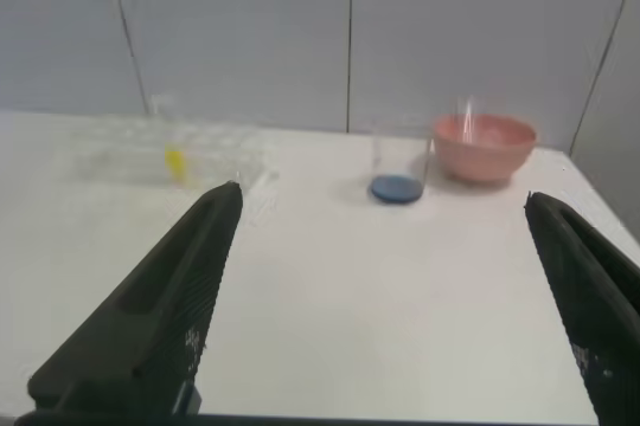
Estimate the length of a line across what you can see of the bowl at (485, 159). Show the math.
Real size ≈ 12.7 cm
Edge pixels: (435, 147), (533, 147)
Size in pixels = 533 - 435 = 98 px
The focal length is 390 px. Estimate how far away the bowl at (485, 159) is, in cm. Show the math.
Depth = focal length * real size / size in pixels = 390 * 12.7 / 98 = 50.5 cm
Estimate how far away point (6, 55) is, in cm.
72.4
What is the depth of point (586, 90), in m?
0.623
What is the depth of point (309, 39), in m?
0.641
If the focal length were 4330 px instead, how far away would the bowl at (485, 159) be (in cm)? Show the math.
Depth = focal length * real size / size in pixels = 4330 * 12.7 / 98 = 561.1 cm
